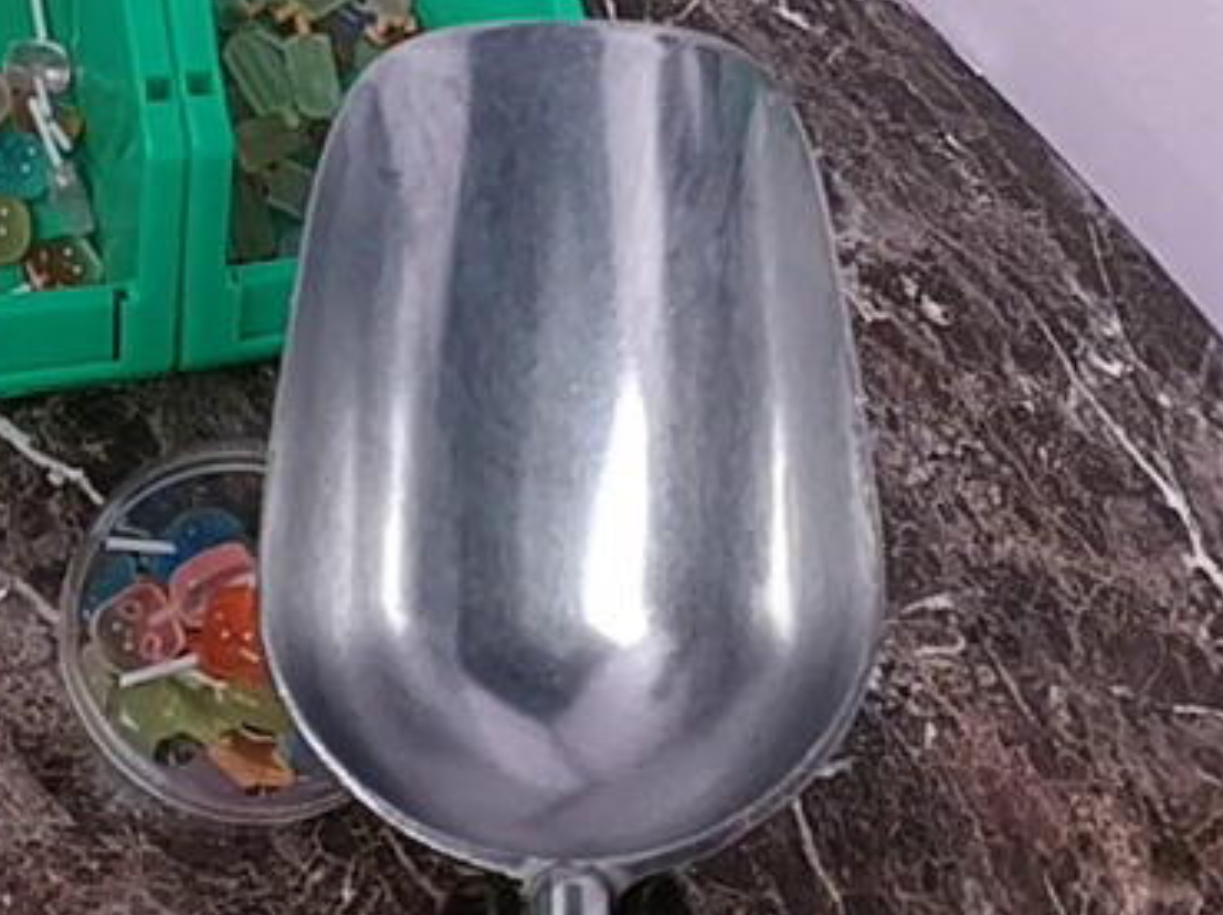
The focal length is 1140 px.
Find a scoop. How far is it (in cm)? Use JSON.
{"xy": [571, 575], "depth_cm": 10.8}
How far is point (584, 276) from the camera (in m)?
0.123
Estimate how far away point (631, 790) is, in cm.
9.5
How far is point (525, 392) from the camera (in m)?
0.117
